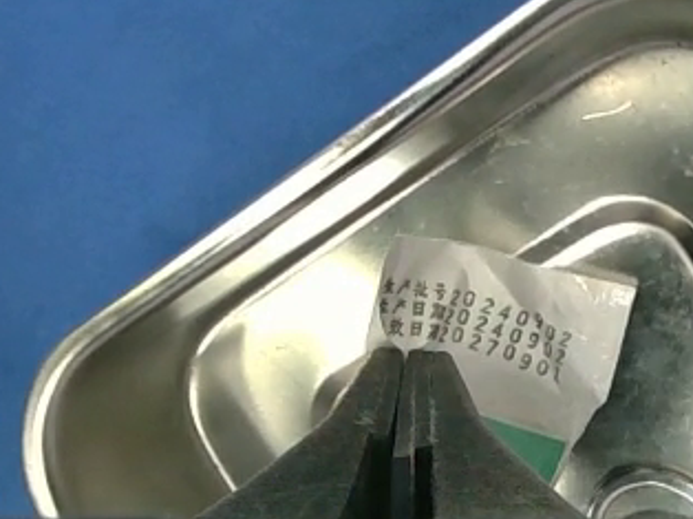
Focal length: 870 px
estimated depth of the small white printed packet at x=499, y=332 (centimeters) = 15
depth of the surface at x=188, y=175 (centimeters) = 20
depth of the surface at x=327, y=493 (centimeters) = 9
Euclidean the surface at x=649, y=120–the small white printed packet at x=499, y=332 (centimeters) = 5
the surface at x=221, y=418 camera distance (centimeters) = 20
the surface at x=228, y=226 camera distance (centimeters) = 15
